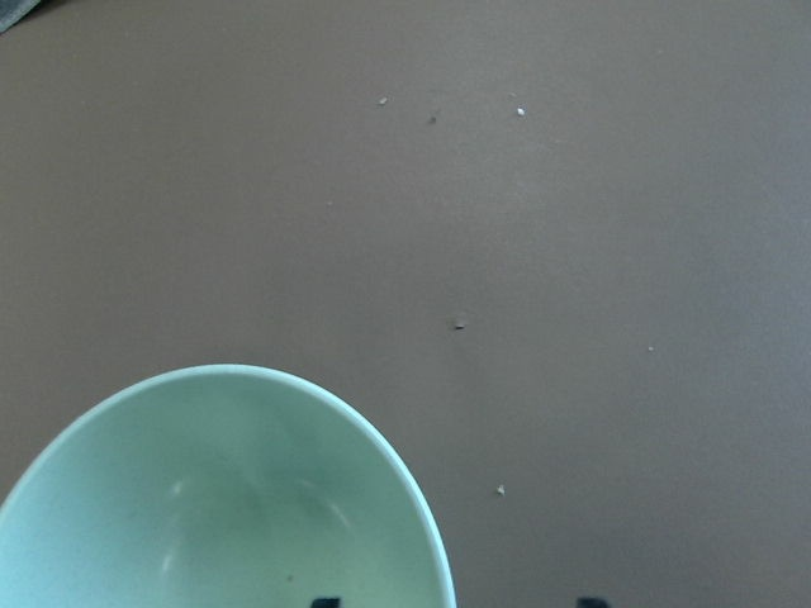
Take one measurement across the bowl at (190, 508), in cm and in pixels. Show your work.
Physical span ≈ 12.6 cm
Edges: (15, 486), (418, 486)
Span in pixels = 418 − 15 = 403 px
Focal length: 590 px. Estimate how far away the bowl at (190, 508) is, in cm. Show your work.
Distance = focal length × physical span ÷ span in pixels = 590 × 12.6 ÷ 403 = 18.4 cm
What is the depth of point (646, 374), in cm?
19.9
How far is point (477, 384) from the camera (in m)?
0.21
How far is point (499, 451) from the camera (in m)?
0.20
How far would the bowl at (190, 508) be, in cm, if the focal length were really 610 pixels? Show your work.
Distance = focal length × physical span ÷ span in pixels = 610 × 12.6 ÷ 403 = 19.1 cm
